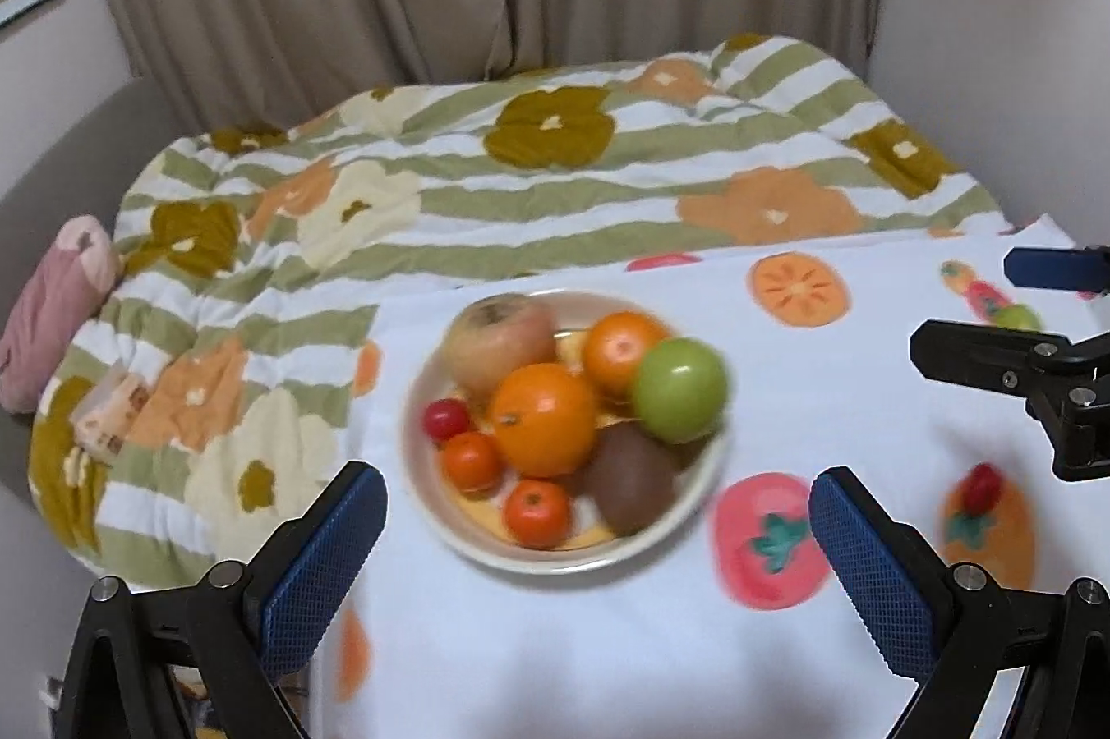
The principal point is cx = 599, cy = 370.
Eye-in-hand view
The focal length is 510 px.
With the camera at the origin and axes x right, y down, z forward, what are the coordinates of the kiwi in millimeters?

14, 80, 250

